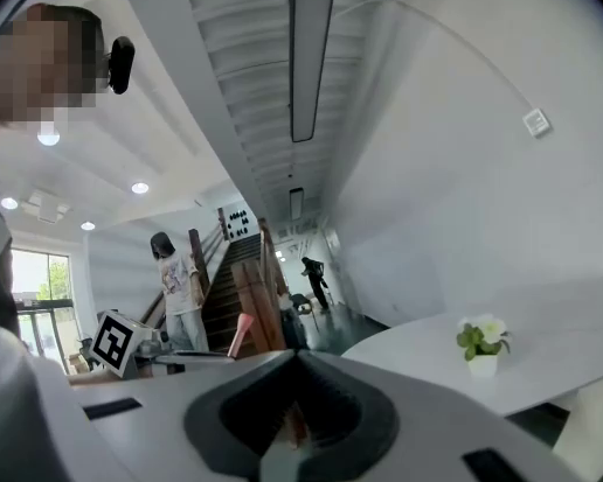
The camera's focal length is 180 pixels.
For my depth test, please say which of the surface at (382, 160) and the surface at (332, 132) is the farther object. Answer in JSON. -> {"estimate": "surface at (332, 132)"}
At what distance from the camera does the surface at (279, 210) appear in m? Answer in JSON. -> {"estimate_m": 3.90}
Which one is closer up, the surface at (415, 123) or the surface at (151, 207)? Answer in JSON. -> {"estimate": "surface at (415, 123)"}
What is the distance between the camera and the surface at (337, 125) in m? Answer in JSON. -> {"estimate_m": 1.96}
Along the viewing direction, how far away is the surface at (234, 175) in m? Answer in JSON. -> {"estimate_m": 1.95}
